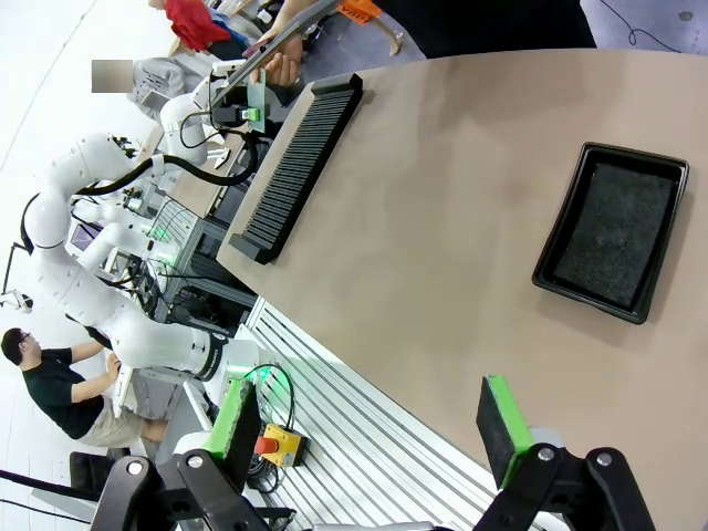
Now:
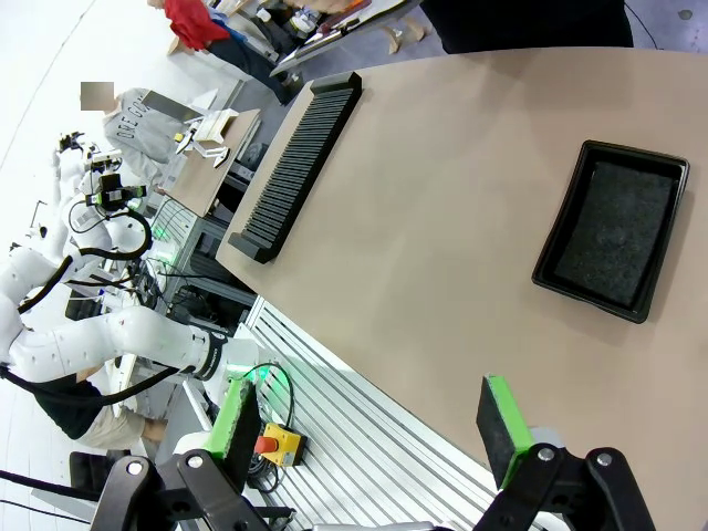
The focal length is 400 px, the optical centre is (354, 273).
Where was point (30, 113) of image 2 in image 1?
[31, 113]
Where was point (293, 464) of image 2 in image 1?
[293, 464]
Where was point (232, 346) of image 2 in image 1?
[233, 347]
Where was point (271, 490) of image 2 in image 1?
[271, 491]
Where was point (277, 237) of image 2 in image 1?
[277, 238]
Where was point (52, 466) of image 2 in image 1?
[52, 466]
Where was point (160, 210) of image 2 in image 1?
[161, 211]
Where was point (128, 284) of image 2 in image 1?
[129, 285]
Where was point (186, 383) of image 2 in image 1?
[186, 383]
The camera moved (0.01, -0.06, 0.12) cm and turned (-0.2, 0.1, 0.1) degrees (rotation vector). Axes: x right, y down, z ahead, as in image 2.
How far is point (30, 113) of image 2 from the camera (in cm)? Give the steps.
In image 1: (31, 113)
Lens distortion: too large to triangulate
Depth by eye ≈ 291.3 cm
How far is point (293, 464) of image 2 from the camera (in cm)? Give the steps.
In image 1: (293, 464)
Lens distortion: too large to triangulate
Depth by eye ≈ 80.8 cm
